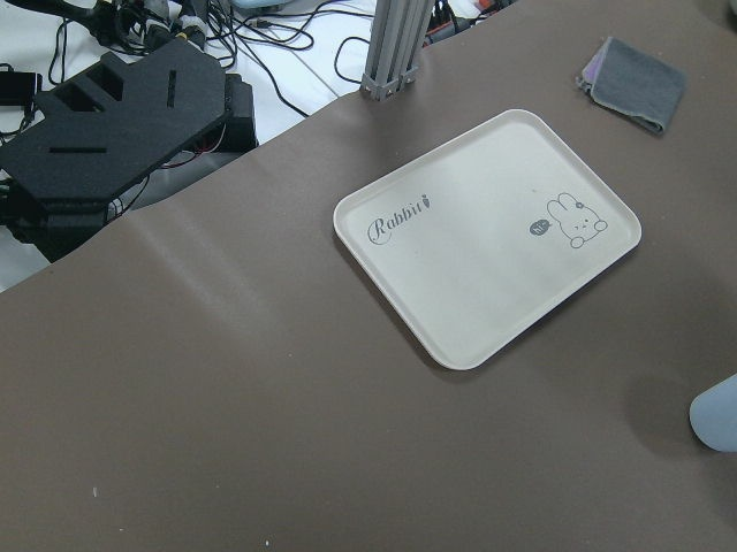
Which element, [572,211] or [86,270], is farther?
[572,211]

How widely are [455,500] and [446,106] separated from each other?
0.45 m

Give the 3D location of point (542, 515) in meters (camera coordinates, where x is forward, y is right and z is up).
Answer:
(0.468, 0.152, -0.207)

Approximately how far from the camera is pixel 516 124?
2.166 feet

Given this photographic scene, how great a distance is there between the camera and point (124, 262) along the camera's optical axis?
51.1 centimetres

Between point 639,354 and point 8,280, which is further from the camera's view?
point 8,280

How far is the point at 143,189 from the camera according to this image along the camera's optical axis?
62.7cm

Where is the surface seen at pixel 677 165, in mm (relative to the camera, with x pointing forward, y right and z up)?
(674, 389, 144)

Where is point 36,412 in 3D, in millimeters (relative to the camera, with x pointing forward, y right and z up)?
(445, -277, -111)

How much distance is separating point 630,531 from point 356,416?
26.3 centimetres

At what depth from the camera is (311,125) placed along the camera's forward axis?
615mm

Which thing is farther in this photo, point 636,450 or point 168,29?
point 168,29

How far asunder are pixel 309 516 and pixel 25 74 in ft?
2.22

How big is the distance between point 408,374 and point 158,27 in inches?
23.09

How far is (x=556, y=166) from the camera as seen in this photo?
0.64m

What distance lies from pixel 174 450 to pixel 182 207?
0.24 m

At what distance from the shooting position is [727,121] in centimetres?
72.4

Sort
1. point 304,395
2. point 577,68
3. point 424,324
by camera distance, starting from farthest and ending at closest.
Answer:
point 577,68, point 424,324, point 304,395

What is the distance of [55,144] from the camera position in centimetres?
53.2

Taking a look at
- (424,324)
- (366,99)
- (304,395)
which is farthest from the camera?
(366,99)

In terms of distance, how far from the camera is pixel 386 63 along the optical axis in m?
0.60

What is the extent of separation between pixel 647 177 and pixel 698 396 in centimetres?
27.6

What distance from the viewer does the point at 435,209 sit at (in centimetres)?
59.0
